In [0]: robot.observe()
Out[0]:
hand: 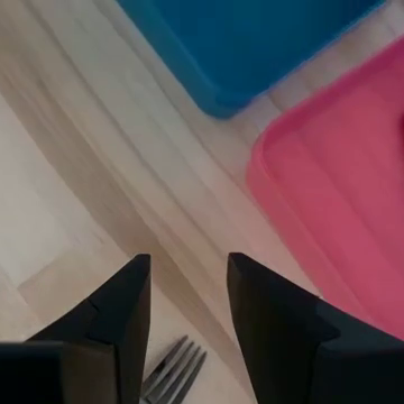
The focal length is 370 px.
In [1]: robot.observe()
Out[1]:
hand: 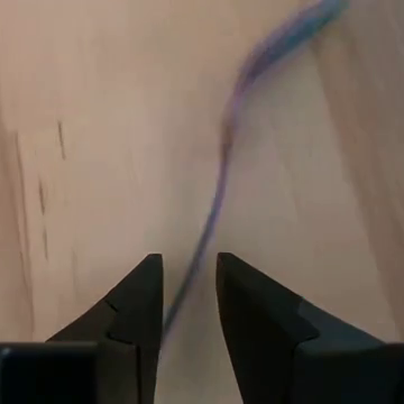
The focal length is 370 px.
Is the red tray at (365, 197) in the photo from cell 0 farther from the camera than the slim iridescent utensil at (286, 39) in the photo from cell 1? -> Yes.
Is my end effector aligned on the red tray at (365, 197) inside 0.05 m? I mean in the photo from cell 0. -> No.
